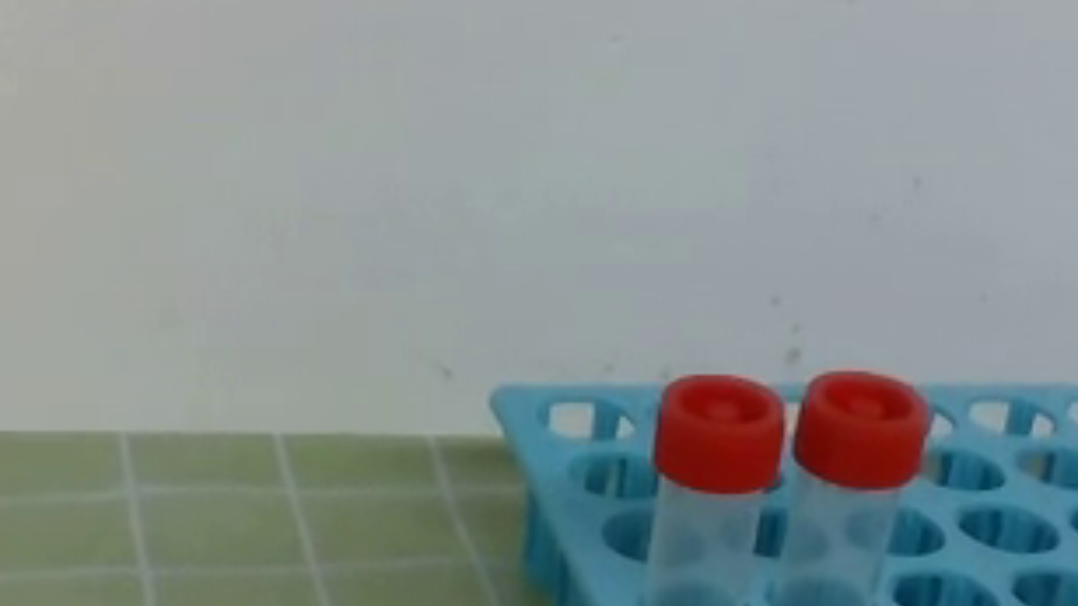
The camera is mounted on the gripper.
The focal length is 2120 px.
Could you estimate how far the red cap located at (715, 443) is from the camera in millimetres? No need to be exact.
492 mm
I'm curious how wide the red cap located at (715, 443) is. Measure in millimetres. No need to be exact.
30 mm
